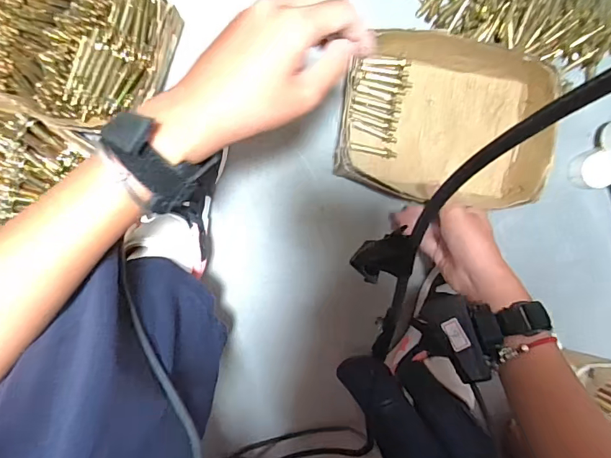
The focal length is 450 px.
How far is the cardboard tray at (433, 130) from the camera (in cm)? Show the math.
Edges: (338, 128), (557, 128)
Real size: about 24.3 cm
Size in the image = 557 - 338 = 219 px
Distance = focal length * real size / size in the image = 450 * 24.3 / 219 = 49.9 cm
